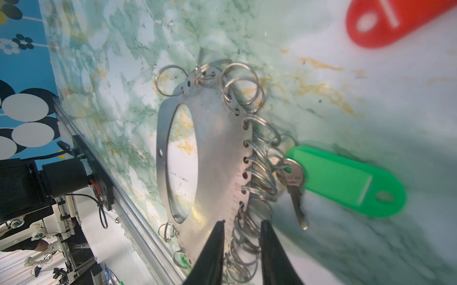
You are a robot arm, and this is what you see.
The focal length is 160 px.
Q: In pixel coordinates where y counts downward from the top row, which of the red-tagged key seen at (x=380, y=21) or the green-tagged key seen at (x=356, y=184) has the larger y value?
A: the green-tagged key
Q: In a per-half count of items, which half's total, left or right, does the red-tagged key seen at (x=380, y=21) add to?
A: right
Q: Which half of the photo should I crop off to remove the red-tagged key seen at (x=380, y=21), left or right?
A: right
